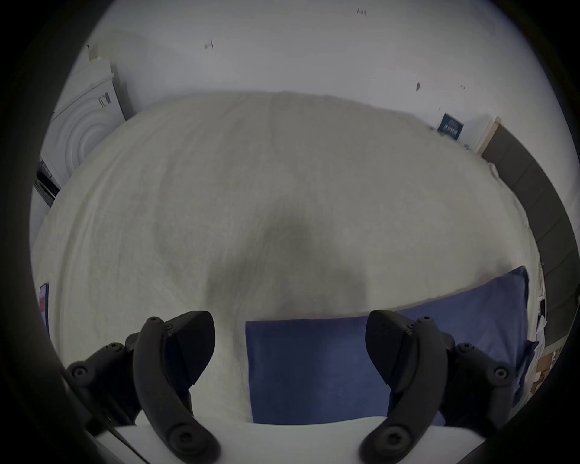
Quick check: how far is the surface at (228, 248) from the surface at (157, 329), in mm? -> 114 millimetres
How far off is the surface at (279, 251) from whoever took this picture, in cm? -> 16.6 centimetres
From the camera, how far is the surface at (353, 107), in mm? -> 474 millimetres
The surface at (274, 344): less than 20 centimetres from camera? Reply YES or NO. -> YES
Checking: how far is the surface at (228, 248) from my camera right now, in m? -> 0.164 metres
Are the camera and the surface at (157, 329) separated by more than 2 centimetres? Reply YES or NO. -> YES
